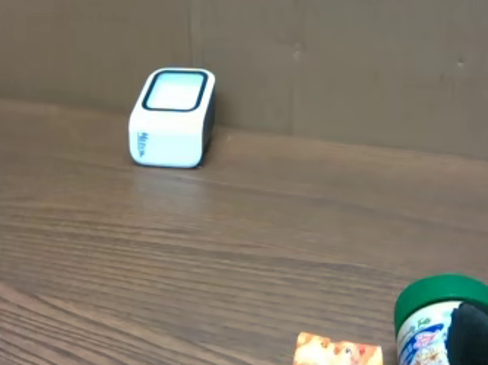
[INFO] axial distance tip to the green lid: 14.9 cm.
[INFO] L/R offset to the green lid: Right by 12.7 cm.
